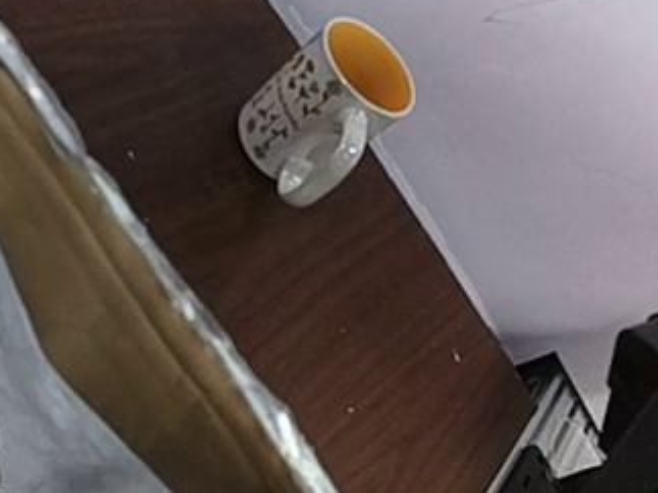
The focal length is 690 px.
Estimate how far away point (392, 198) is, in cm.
64.2
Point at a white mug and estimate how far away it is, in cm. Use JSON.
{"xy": [310, 123], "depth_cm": 48.4}
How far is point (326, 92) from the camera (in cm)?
46.5
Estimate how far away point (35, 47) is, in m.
0.457
